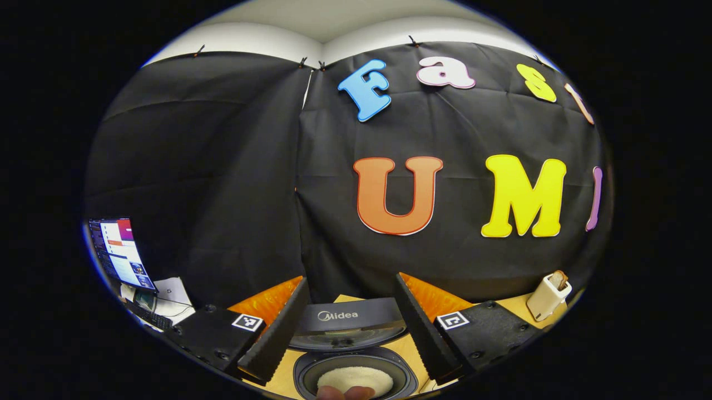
**Which is more close to camera, point [403, 214] or point [468, 153]?**
point [468, 153]

**I want to know how far point [417, 170] is from the camera. Report lengths in inches.**
21.9

**Looking at this photo, what's the depth of point [445, 268], in inches?**
19.9

**From the camera, how far is point [223, 265], in inches?**
22.1

**How far does the camera sit from point [382, 174], in inches?**
24.3

**Guess how far point [357, 219] is from the lens. Report lengths in inches.**
25.4

**distance point [403, 214] and point [468, 153]
Report lengths in inches.**
12.6

**How far from point [382, 174] is point [445, 268], in inches?**
17.3

